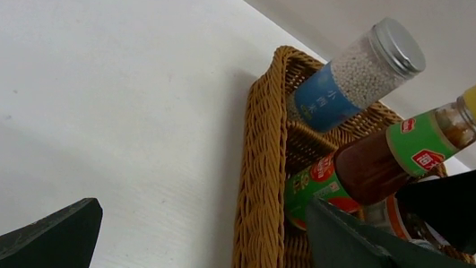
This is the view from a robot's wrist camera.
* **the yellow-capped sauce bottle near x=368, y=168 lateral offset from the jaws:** 12 centimeters to the right
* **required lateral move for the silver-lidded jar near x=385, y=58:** right
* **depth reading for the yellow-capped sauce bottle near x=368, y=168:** 26 centimeters
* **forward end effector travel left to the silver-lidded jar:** 18 centimeters
